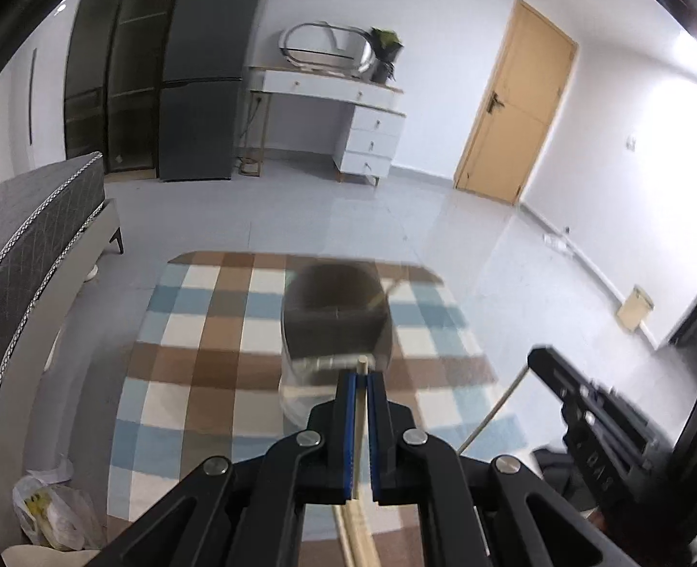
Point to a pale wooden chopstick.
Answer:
(358,443)

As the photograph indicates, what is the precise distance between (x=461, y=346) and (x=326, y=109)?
6.872 feet

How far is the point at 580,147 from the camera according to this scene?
2019 mm

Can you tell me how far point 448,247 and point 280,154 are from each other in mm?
1445

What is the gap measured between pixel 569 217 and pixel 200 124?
3.13 metres

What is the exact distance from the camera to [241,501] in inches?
2.28

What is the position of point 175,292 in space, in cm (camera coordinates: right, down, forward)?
(-29.7, 1.0, 45.0)

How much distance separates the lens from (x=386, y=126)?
1720 millimetres

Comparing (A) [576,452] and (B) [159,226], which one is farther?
(B) [159,226]

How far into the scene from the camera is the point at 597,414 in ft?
0.34

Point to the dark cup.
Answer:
(333, 312)

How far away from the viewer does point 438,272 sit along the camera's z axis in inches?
53.47

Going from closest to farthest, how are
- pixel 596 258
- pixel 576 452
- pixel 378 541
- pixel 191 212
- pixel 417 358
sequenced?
pixel 576 452, pixel 378 541, pixel 417 358, pixel 191 212, pixel 596 258

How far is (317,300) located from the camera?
304 mm

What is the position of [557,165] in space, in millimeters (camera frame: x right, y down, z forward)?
(2123, -1279, 2339)

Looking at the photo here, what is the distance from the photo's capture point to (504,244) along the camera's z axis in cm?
188.8

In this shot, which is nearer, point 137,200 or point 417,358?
point 417,358

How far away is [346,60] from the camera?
5.556ft

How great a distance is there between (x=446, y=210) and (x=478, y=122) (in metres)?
1.02
